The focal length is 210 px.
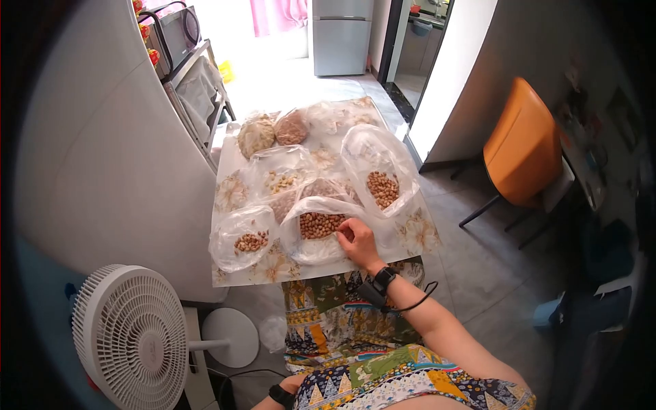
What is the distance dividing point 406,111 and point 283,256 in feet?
5.36

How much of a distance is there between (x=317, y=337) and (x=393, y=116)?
1634mm

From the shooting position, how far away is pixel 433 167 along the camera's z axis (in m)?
1.23

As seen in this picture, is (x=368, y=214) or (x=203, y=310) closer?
(x=368, y=214)

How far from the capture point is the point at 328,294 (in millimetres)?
534

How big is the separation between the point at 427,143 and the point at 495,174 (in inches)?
17.98

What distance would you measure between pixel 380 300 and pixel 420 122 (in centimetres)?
109.5

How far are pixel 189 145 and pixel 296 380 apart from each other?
68.5 centimetres

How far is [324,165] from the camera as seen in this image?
61.3 cm

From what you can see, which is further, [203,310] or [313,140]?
[203,310]

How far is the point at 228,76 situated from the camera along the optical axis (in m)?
1.76

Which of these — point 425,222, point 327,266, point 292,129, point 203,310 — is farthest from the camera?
point 203,310

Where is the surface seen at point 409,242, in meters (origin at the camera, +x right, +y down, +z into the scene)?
(0.197, 0.100, 0.519)

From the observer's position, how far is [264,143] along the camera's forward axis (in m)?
0.61

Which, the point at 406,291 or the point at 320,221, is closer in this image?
the point at 406,291

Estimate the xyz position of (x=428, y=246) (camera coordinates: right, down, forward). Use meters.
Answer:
(0.251, 0.114, 0.513)

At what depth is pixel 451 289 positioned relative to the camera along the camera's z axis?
0.95 m

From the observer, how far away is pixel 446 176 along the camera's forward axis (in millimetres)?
1286

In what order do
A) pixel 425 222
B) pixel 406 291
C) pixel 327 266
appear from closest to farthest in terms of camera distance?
pixel 406 291, pixel 327 266, pixel 425 222

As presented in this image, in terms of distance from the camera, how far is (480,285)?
96.3 cm

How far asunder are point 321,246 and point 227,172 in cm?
38.3

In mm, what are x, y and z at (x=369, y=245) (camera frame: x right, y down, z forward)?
(78, 93, 456)

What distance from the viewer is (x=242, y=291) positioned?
3.015 feet
